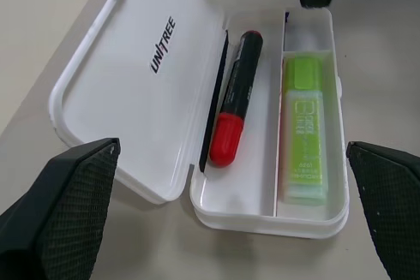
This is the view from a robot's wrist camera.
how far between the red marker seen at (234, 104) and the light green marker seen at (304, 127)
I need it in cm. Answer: Roughly 4.8 cm in a straight line.
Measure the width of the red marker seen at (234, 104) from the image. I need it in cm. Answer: Something like 1.7 cm.
